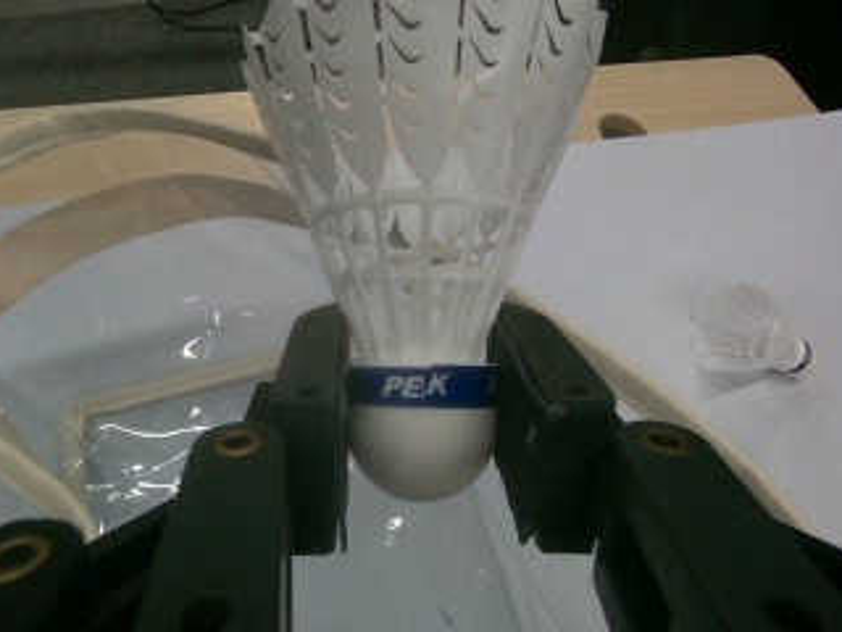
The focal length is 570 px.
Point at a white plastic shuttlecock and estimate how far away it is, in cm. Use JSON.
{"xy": [745, 338], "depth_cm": 36.4}
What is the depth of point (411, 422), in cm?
8.9
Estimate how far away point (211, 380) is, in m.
0.324
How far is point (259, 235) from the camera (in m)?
0.370
